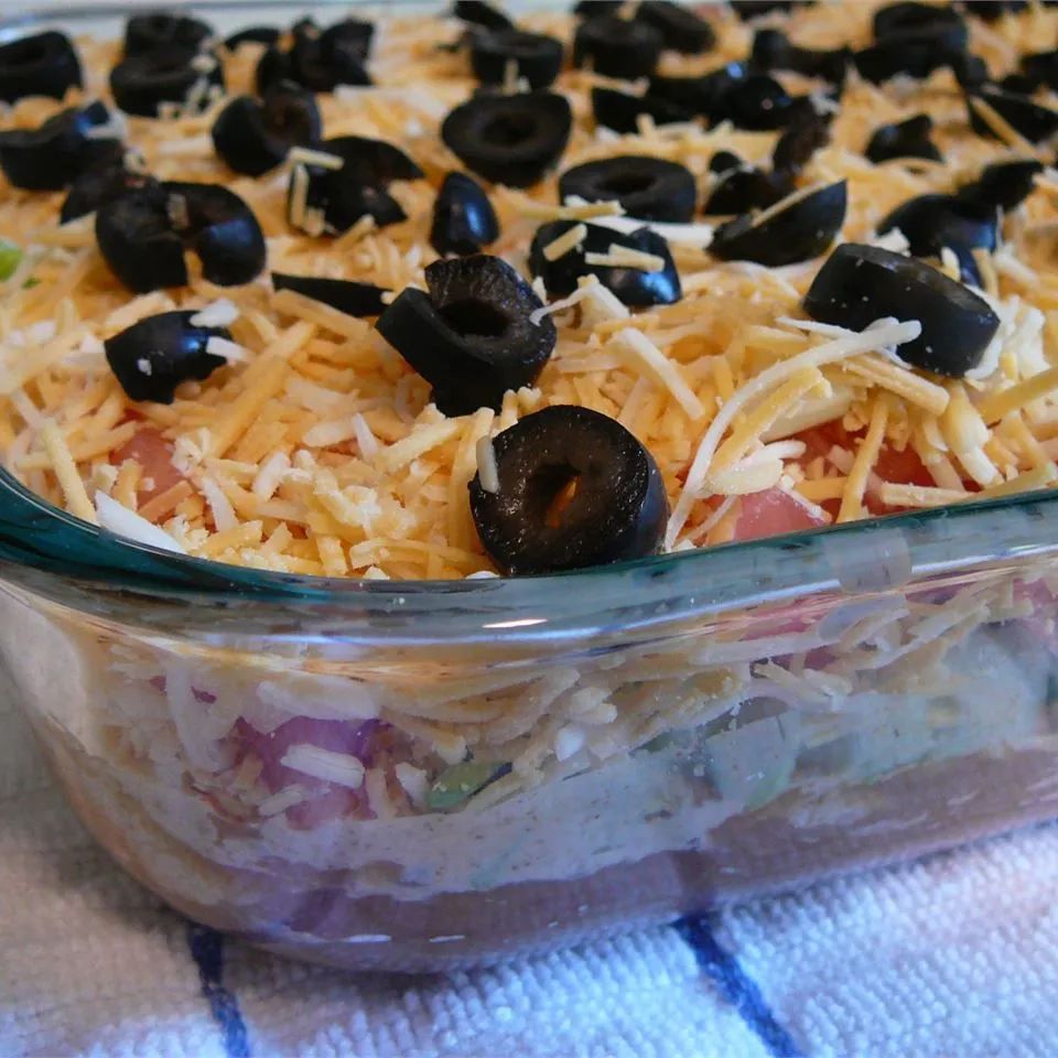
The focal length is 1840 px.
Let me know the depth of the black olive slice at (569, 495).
6.2 inches

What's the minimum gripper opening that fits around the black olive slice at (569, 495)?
0.6 inches

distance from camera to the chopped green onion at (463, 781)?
5.9 inches

